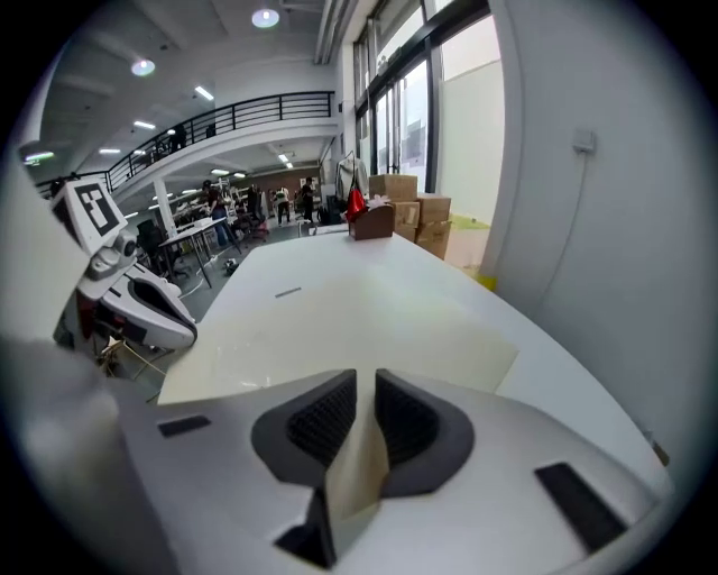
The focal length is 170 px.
| the point at (355,286) camera distance | 0.356 m |
| Euclidean the point at (412,203)–the point at (248,276) | 0.994 m |
| range to the point at (412,203) | 1.008 m |
| the point at (248,276) depth | 0.408 m |
| sensor-to-point at (219,323) distance | 0.254 m |
| the point at (304,160) vs the point at (376,315) nearer | The point at (376,315) |
| depth of the point at (365,237) | 0.614 m |
